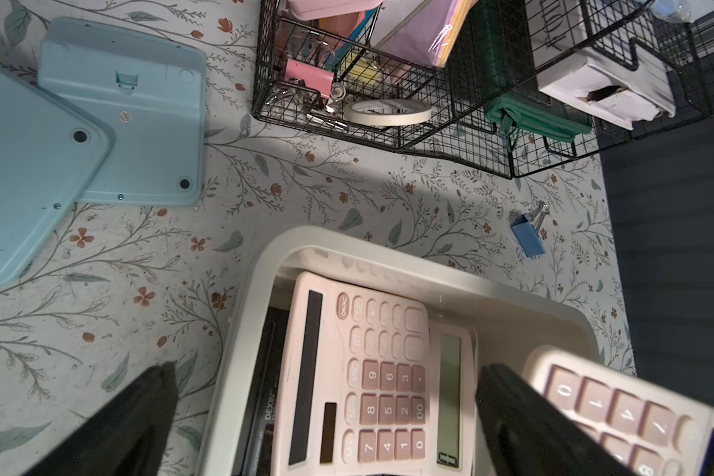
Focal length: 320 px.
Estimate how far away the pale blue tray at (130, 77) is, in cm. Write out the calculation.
True span ≈ 14.4 cm
Opposite edges: (117, 203), (124, 28)
Span in the image = √((124 - 117)² + (203 - 28)²) = 175 px
Depth = focal length · true span / span in the image = 320 · 14.4 / 175 = 26.3 cm
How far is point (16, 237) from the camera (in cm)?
21.1
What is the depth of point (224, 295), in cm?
27.9
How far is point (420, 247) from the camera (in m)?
0.383
